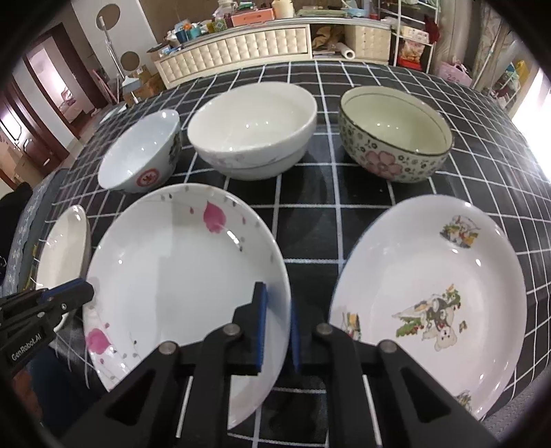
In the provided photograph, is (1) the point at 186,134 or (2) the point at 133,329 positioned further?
(1) the point at 186,134

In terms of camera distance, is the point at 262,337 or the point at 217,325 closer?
the point at 262,337

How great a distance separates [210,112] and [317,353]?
20.8 cm

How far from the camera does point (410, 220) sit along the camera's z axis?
0.123m

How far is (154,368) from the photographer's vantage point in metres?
0.053

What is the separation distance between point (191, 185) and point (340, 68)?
0.352 m

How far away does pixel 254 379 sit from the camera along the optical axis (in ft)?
0.337

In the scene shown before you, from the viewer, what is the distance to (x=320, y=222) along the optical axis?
0.163 meters

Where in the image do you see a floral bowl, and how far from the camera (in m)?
(395, 138), 0.174 m

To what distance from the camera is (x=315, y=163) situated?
19.0 centimetres

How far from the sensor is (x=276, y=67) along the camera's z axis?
314mm

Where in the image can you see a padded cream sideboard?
(240,48)

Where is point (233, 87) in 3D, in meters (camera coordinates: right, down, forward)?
(-0.075, -0.253, 0.295)

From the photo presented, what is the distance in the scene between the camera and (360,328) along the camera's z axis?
113 millimetres

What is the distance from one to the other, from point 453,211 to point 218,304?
18.9 centimetres

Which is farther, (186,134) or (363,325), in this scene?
(186,134)

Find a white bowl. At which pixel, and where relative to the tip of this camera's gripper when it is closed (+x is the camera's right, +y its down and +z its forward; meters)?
[254,131], offset (-0.024, -0.142, 0.069)

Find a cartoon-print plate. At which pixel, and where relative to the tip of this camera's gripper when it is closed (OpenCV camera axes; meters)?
[430,303], offset (0.108, 0.013, -0.014)

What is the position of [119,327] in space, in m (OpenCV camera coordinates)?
(-0.140, 0.083, 0.135)

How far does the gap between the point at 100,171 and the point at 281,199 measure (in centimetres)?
21.0

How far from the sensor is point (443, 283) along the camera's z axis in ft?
0.386
